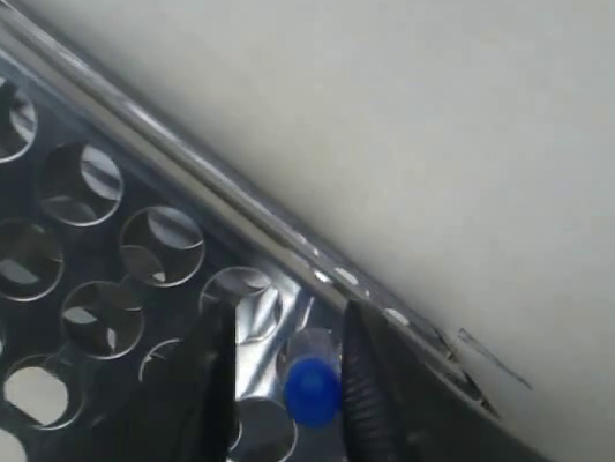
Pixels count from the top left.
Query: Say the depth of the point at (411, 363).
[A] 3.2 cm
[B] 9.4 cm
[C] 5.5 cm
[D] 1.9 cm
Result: [B]
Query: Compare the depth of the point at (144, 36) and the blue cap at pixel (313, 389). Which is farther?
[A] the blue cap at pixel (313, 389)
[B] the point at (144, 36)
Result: [B]
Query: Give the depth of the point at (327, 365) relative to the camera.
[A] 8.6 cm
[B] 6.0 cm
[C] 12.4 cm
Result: [C]
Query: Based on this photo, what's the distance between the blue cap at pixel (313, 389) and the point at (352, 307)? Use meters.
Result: 0.019 m
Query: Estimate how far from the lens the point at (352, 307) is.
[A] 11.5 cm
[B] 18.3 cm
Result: [A]
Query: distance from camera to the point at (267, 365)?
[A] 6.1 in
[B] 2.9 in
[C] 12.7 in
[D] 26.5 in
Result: [A]
